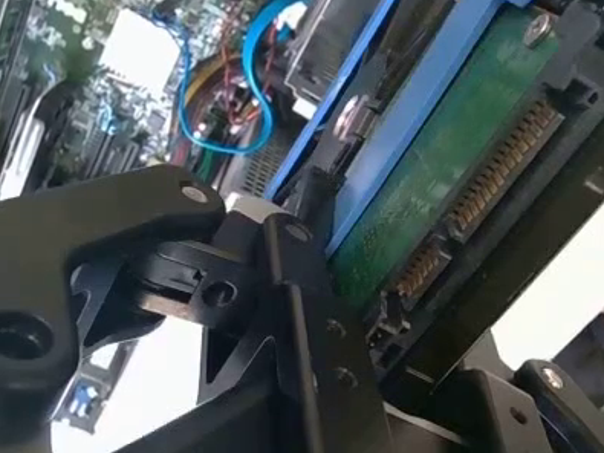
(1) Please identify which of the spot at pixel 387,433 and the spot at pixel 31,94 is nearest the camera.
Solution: the spot at pixel 387,433
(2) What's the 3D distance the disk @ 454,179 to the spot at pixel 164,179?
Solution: 5.2 centimeters
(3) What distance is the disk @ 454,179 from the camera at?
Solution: 10.3 centimeters
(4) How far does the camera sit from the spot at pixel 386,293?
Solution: 11.1 centimeters
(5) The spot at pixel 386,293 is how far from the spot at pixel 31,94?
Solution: 40.0 centimeters
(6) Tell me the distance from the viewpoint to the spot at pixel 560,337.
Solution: 54.1 centimeters
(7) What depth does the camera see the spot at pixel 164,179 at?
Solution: 11.3 centimeters
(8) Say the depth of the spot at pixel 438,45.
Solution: 12.7 centimeters
